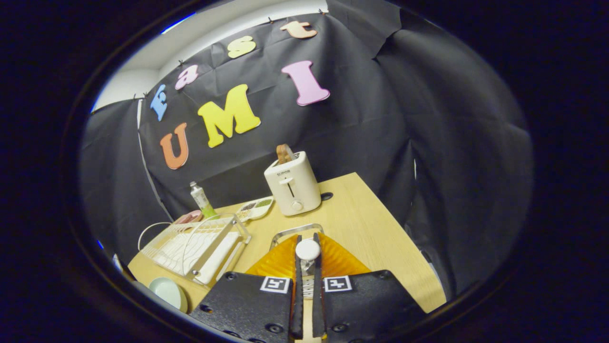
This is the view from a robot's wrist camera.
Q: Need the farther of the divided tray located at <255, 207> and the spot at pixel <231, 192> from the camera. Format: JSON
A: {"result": "spot at pixel <231, 192>"}
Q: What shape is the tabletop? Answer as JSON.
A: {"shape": "rectangular"}
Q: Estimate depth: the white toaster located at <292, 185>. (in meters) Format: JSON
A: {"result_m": 0.388}
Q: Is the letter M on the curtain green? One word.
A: Yellow
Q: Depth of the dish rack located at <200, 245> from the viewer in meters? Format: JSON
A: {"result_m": 0.325}
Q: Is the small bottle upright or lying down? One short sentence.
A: The small bottle is upright.
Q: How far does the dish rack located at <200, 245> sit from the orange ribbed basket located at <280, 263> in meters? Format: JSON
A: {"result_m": 0.422}
